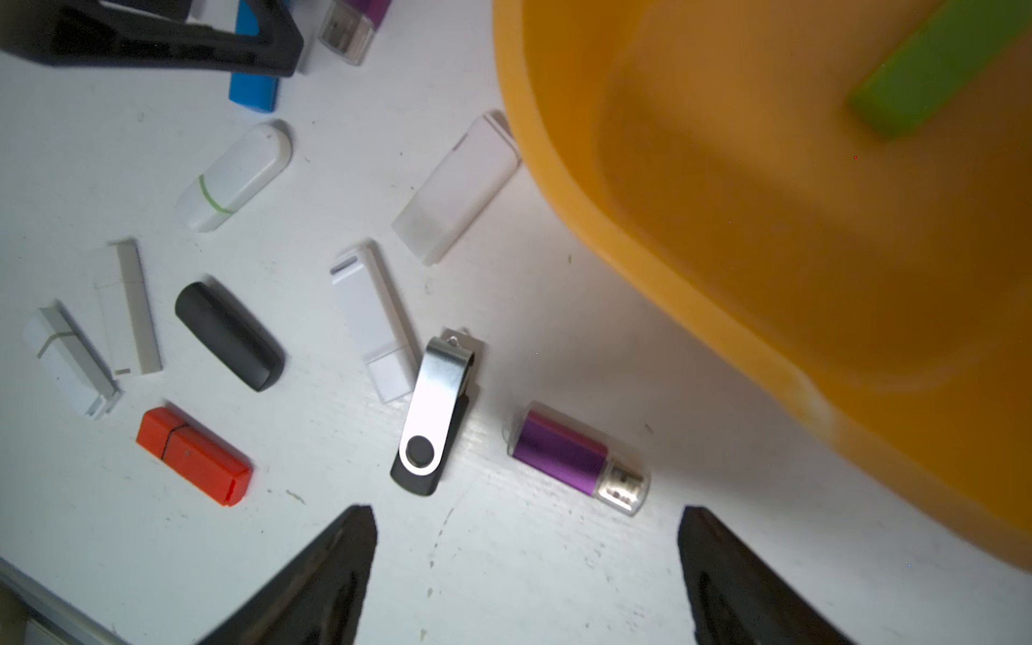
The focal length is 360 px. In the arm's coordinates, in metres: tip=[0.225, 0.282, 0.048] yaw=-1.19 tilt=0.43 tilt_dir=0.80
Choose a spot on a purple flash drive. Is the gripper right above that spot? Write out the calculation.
Purple flash drive: pixel (550, 446)
Spot straight below the gripper: (535, 466)
Offset right in the image: about 0.005 m
Offset up in the image: about 0.007 m
Image right, in the arm's axes = (cos(yaw), sin(yaw)) = (cos(-1.19), sin(-1.19)) = (0.372, -0.928)
Image up, in the arm's axes = (-sin(yaw), cos(yaw)) = (0.928, 0.372)
Move = offset right * image right + offset up * image up = 0.005 * (0.372, -0.928) + 0.007 * (0.928, 0.372) = (0.008, -0.002) m
Target = tip + move = (0.225, 0.282) + (0.008, -0.002) = (0.233, 0.280) m
Distance to move = sqrt(0.008^2 + (-0.002)^2) = 0.008 m
Lined up (within 0.02 m)? 0.008 < 0.02, so yes
